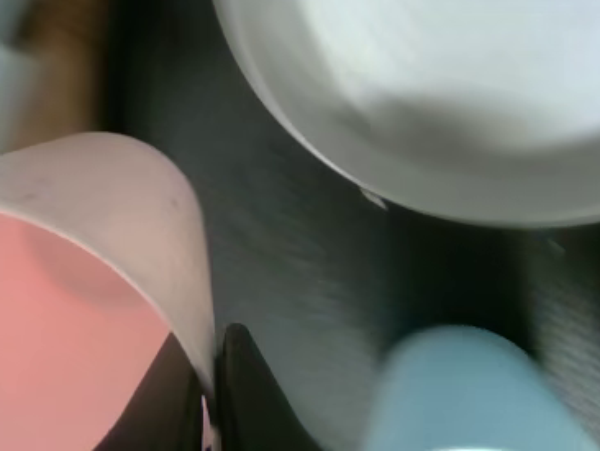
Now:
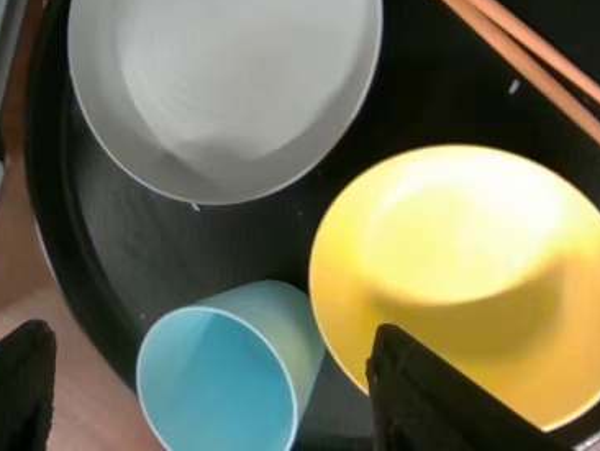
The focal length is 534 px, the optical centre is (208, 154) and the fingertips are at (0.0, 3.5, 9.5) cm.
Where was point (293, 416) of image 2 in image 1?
out of view
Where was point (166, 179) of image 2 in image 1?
[336, 143]
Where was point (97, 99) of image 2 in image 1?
[250, 8]
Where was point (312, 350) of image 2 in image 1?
out of view
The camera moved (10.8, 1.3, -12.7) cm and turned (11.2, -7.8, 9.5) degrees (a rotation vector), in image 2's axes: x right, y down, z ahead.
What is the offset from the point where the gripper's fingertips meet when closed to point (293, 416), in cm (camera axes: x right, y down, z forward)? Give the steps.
Same point in image 1: out of view, so can't triangulate
Depth by eye: about 20.9 cm
Right of the camera = (x - centre x) * depth / focal length = (293 - 208) * 20.9 / 534 = 3.3 cm
Down from the camera = (y - centre y) * depth / focal length = (416 - 154) * 20.9 / 534 = 10.3 cm
Offset = (right, down, depth) - fingertips = (3.3, 10.3, 20.9) - (0.0, 3.5, 9.5) = (3.3, 6.8, 11.4) cm
Would the fingertips close on that exact spot? no
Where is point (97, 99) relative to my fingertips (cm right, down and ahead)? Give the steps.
Same point in image 1: (250, 8)
Lens distortion: small
Without the rotation = (250, 8) rotated by (-11.2, 7.8, -9.5) degrees = (306, 103)
Shift in x = 306 - 97 = 209 px
Pixels from centre = 306 - 208 = 98 px
Depth = (focal length * move right - pixels from centre * move ahead) / shift = (534 * 10.8 - 98 * (-12.7)) / 209 = (5767.2 - (-1244.6)) / 209 = 7011.8 / 209 = 33.5 cm
Right of the camera = (x - centre x) * depth / focal length = (97 - 208) * 33.5 / 534 = -7.0 cm
Down from the camera = (y - centre y) * depth / focal length = (99 - 154) * 33.5 / 534 = -3.5 cm
Offset = (right, down, depth) - fingertips = (-7.0, -3.5, 33.5) - (0.0, 3.5, 9.5) = (-7.0, -7.0, 24.0) cm
Would the fingertips close on that exact spot? no
